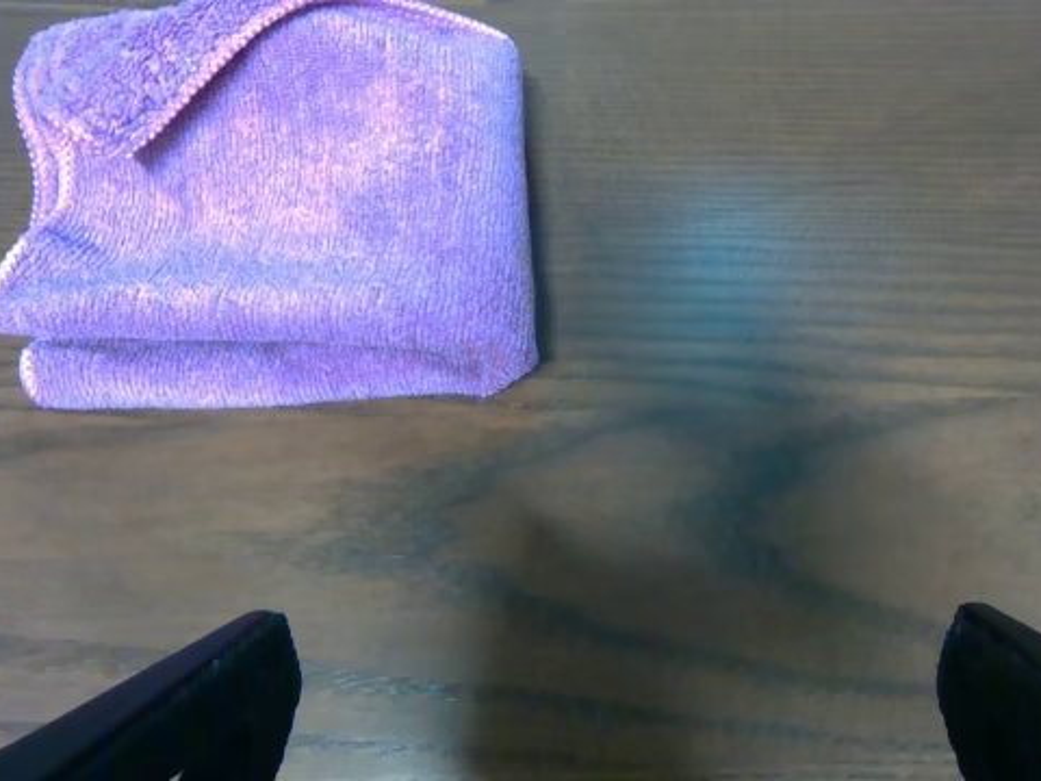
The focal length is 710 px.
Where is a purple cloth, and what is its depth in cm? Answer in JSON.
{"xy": [265, 259], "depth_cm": 19.7}
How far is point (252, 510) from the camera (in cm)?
20.1
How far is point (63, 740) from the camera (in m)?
0.06
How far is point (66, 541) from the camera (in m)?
0.20
